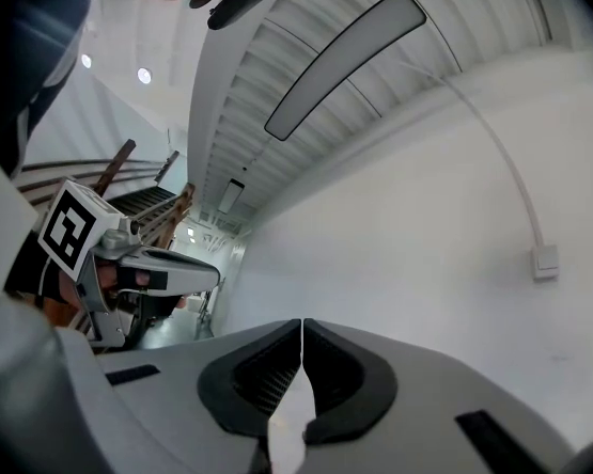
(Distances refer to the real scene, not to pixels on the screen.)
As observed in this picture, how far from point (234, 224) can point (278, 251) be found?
8.735ft

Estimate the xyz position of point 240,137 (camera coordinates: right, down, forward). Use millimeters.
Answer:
(-618, -1106, 1612)

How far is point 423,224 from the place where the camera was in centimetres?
54.9

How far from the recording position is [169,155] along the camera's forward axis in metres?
3.85

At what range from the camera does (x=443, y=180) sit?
1.703 ft

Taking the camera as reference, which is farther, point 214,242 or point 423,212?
point 214,242

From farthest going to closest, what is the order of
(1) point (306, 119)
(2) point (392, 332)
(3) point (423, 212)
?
1. (1) point (306, 119)
2. (3) point (423, 212)
3. (2) point (392, 332)

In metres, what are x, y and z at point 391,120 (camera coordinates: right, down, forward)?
(0.664, -0.848, 0.919)

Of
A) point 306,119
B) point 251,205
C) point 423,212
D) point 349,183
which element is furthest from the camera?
point 251,205

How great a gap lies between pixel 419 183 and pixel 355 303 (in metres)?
0.64

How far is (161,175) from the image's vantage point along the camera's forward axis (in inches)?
146.02

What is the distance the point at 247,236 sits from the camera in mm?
2946

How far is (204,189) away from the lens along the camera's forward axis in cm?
290.4

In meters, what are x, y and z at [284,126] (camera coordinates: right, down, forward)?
(-0.088, -0.775, 1.023)

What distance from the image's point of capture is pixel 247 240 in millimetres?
2829

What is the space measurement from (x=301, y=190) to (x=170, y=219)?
2002 mm

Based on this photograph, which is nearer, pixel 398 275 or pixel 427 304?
pixel 427 304

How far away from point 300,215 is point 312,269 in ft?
2.04

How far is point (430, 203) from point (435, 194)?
0.149 feet

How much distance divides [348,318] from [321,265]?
0.39m

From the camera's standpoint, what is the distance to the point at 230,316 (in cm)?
214.5

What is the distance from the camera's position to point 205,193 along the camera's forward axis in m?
3.05

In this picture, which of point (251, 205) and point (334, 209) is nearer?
point (334, 209)
